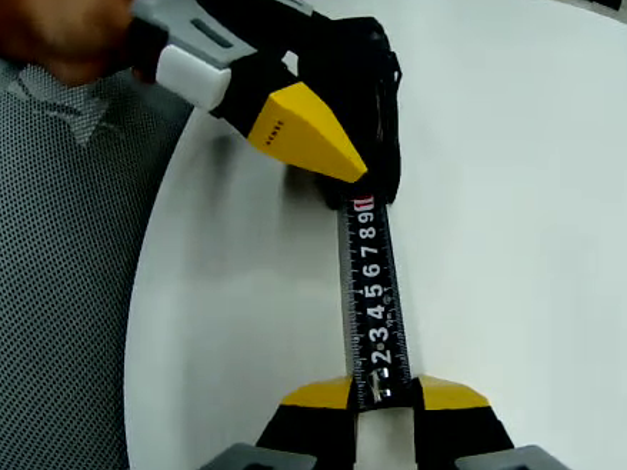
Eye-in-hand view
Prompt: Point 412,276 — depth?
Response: Around 5.7 inches.

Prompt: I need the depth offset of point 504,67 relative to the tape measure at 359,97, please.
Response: Around 3.3 inches.

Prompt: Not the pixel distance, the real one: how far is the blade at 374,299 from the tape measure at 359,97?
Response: Around 3.5 inches.

